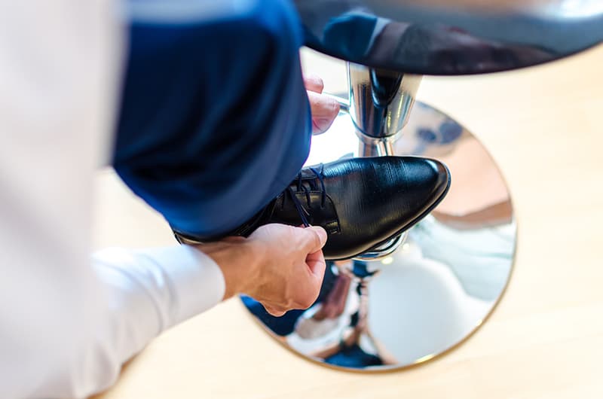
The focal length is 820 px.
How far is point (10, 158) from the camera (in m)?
0.486
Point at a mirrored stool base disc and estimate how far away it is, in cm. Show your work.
Pixel: (418, 269)
Edges: (339, 367), (486, 152)
Apparent size = √((486 - 339)² + (367 - 152)²) = 260 px
Physical size ≈ 32.7 cm
Depth = focal length · physical size / apparent size = 820 · 32.7 / 260 = 103.1 cm
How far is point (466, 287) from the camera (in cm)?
102.7
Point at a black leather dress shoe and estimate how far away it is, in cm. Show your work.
Pixel: (355, 202)
Edges: (176, 238), (448, 181)
Apparent size = √((448 - 176)² + (238 - 181)²) = 278 px
Physical size ≈ 29.1 cm
Depth = focal length · physical size / apparent size = 820 · 29.1 / 278 = 85.8 cm
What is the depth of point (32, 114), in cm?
48.5
